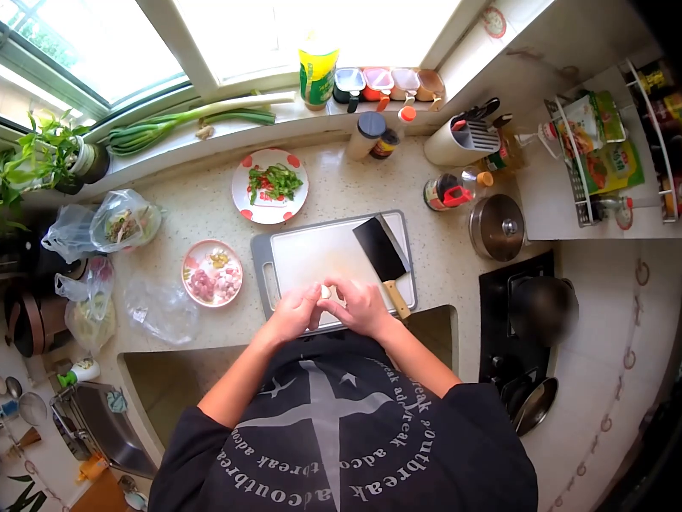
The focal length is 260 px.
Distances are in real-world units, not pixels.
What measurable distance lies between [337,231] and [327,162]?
201mm

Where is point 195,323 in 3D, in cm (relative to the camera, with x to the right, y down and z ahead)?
(-41.1, 19.8, 65.5)

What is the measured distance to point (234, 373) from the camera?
14.76 inches

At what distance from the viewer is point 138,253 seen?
637 mm

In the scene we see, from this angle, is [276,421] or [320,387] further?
[320,387]

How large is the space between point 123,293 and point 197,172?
0.459 metres

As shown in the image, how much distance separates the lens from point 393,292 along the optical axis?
0.706m

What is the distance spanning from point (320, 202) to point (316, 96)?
0.307 m

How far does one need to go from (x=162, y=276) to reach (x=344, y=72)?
0.747 m

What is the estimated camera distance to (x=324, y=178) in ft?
2.337

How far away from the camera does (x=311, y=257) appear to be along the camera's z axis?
2.290 ft

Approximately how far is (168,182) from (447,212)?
84.5 centimetres

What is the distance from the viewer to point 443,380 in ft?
1.331

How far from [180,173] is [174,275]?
30.0 centimetres

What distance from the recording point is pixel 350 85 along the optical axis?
0.518 m

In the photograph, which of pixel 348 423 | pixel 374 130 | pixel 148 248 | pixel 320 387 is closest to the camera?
pixel 348 423

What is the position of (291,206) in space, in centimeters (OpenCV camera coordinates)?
(-13.1, -13.2, 68.1)

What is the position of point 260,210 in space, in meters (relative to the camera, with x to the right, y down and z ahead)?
(-0.212, -0.122, 0.671)

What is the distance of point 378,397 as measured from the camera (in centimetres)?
32.7

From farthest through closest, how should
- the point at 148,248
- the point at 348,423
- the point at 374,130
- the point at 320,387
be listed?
1. the point at 148,248
2. the point at 374,130
3. the point at 320,387
4. the point at 348,423

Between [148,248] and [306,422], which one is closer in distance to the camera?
[306,422]

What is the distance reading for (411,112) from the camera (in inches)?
19.01

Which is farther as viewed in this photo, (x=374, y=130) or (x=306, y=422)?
(x=374, y=130)
